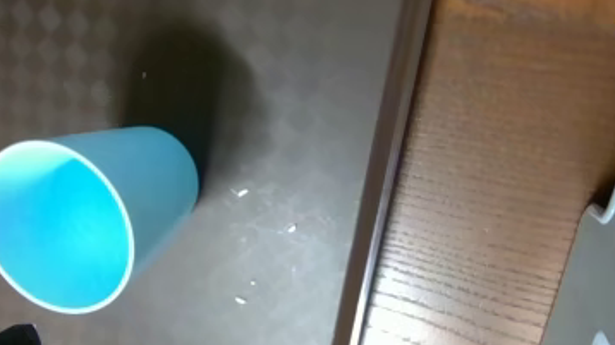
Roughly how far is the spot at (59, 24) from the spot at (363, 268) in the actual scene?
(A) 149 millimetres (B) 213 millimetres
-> B
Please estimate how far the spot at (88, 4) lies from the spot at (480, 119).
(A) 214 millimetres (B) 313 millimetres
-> A
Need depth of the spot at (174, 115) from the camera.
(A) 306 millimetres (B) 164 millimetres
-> A
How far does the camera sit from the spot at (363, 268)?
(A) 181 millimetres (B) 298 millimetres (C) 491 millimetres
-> B
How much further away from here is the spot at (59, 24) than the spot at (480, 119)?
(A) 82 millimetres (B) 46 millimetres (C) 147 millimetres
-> B
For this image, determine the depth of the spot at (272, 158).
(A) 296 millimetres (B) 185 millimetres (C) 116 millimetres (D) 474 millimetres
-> A
